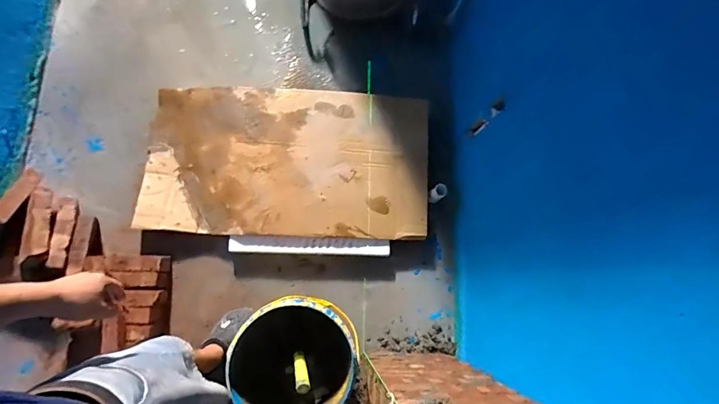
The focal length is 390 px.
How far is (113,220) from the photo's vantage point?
1285mm

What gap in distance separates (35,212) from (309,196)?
781 millimetres

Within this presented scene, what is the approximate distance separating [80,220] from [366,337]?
0.951 m

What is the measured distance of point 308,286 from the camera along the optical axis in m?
1.340

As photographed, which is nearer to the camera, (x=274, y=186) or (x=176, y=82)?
(x=274, y=186)

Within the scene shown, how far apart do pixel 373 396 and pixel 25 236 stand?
1051mm

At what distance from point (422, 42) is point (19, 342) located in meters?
1.716

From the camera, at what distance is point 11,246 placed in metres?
1.147

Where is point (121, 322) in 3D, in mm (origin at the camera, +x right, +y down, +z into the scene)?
(-688, 350, 1137)

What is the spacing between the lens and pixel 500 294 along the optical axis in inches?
46.07

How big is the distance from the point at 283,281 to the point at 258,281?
0.081 meters

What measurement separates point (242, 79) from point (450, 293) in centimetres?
110.7

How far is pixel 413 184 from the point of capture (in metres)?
1.351

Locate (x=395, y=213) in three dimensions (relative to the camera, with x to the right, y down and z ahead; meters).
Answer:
(0.123, 0.038, 1.331)

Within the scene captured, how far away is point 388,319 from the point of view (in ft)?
4.399

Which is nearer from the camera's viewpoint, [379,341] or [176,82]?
[379,341]

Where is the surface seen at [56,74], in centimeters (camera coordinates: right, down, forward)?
(-103.8, -43.8, 134.7)

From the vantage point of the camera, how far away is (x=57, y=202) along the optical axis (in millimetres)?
1156

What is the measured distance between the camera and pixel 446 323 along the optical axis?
1.355 meters

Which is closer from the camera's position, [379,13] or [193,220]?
[193,220]

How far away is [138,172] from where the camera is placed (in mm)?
1319
